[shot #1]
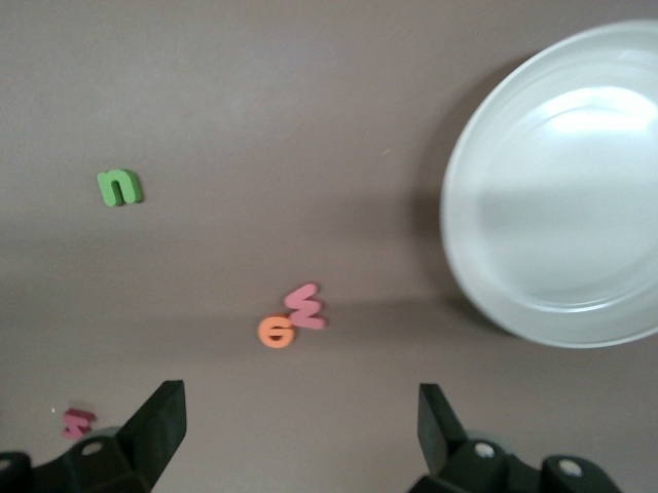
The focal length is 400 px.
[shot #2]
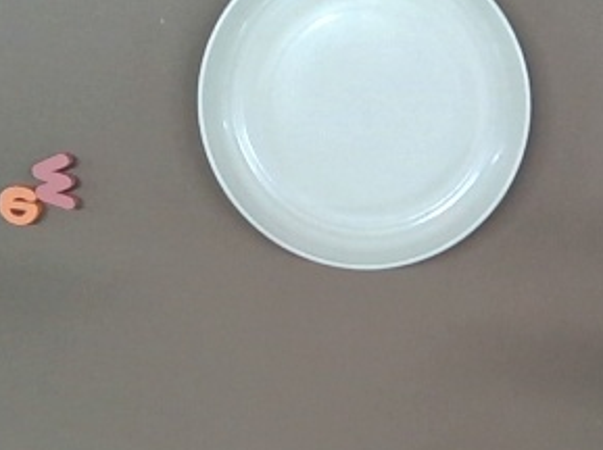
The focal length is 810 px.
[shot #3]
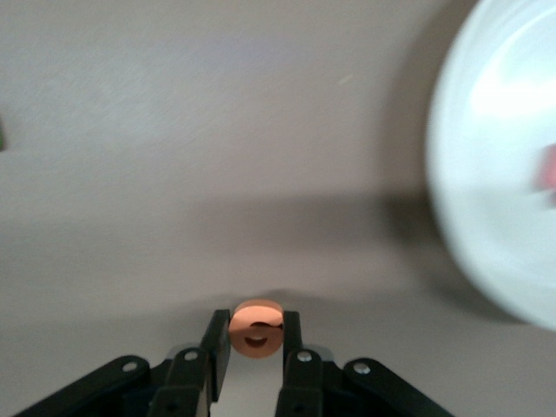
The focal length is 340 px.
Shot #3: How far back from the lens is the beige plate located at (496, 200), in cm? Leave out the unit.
18.0
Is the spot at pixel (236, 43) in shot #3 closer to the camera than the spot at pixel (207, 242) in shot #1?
Yes.
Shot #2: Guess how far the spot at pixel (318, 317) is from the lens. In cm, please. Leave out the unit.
54.5
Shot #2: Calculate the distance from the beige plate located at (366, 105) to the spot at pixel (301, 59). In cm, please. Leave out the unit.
4.8
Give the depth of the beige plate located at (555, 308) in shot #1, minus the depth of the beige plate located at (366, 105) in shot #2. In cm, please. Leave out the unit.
-22.4
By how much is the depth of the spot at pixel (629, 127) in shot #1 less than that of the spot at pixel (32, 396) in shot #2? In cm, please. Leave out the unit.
33.7
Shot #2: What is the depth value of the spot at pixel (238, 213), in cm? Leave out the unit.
53.6
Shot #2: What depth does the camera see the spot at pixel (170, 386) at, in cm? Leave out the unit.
57.2
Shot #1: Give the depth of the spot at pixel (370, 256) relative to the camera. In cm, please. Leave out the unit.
28.4
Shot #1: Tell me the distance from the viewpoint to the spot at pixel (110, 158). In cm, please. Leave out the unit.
27.5
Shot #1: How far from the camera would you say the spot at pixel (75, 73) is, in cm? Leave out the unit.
26.2
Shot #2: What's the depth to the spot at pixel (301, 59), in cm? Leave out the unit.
50.2
